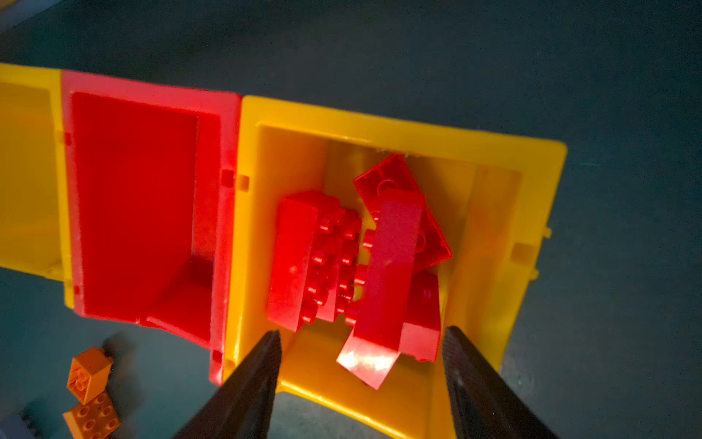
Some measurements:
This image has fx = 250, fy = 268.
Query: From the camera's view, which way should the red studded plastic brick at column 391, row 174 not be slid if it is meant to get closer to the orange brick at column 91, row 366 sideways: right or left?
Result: right
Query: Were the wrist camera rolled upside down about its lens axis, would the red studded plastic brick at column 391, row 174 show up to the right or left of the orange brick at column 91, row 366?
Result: left
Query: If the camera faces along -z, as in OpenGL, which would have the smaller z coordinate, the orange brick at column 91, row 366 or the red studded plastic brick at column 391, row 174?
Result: the orange brick
